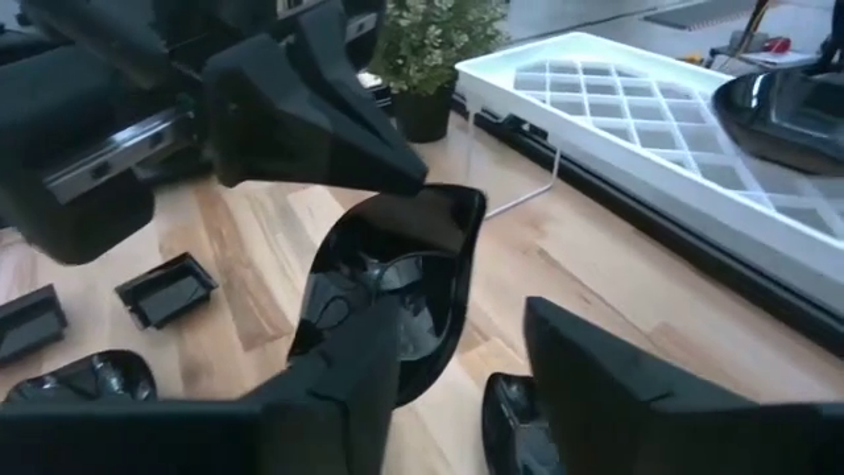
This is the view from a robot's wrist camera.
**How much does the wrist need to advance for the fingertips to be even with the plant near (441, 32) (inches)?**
14

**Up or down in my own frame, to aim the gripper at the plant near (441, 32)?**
up

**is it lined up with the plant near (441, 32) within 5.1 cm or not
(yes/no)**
no

